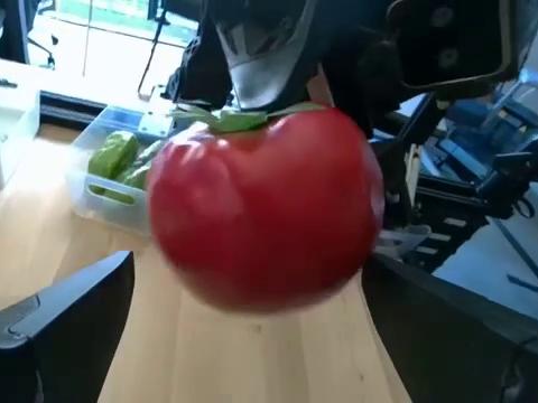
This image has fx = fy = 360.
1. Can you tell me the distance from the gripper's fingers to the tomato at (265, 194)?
3.0 cm
